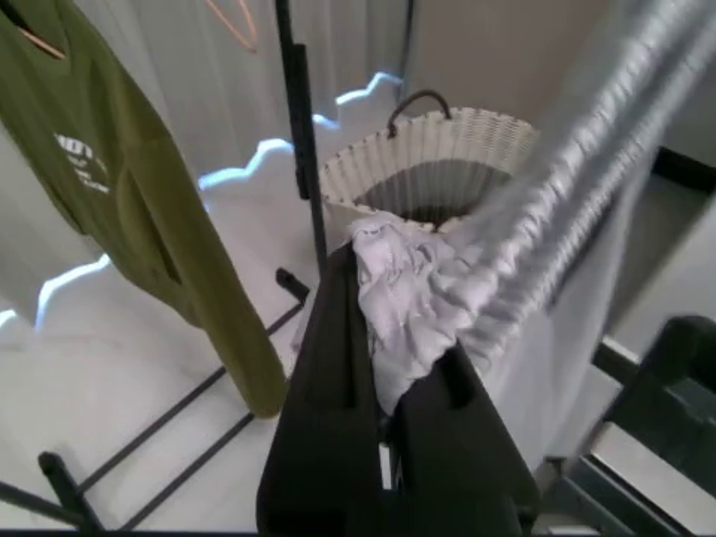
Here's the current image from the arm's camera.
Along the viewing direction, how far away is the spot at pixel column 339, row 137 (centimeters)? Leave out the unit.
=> 176.1
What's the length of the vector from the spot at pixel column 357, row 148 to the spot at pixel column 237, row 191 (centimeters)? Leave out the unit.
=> 67.7
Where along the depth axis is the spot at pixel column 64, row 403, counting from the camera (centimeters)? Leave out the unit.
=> 113.2
